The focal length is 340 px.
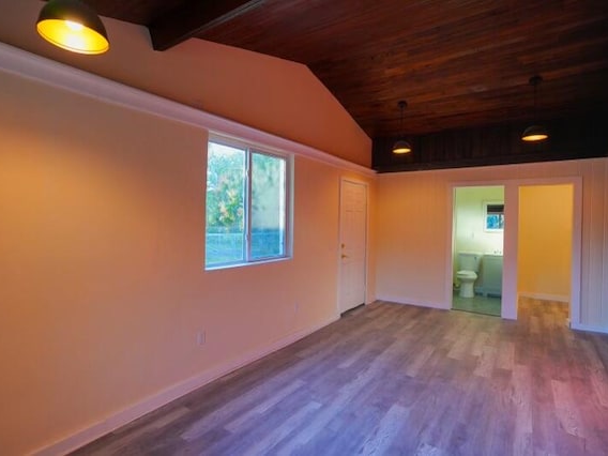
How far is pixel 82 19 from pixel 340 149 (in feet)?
13.6

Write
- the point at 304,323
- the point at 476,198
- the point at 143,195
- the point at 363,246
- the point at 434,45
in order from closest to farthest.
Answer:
the point at 143,195 < the point at 434,45 < the point at 304,323 < the point at 363,246 < the point at 476,198

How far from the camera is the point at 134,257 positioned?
8.04 feet

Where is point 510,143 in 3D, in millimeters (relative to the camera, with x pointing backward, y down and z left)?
(-5093, -1245, -3047)

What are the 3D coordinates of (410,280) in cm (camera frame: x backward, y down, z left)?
(-602, 94, -187)

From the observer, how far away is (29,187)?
1.91 m

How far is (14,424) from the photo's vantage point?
6.13 feet

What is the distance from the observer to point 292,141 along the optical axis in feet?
12.9

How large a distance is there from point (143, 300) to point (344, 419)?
175 cm

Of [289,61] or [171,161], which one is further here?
[289,61]

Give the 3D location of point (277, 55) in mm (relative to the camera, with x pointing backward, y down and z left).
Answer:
(-3782, -1941, 299)

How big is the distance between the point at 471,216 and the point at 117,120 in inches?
264

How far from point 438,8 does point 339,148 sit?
2300 millimetres

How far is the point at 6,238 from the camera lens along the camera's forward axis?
6.01ft

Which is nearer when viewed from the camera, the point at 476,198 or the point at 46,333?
the point at 46,333

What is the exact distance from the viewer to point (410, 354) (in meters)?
3.77

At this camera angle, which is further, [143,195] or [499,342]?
[499,342]

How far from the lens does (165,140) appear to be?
2.63 m

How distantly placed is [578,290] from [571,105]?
249 centimetres

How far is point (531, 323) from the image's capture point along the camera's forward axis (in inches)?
196

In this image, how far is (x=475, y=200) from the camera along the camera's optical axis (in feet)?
22.8

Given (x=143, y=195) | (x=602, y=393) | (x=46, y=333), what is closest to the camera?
(x=46, y=333)

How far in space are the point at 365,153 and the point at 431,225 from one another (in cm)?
167
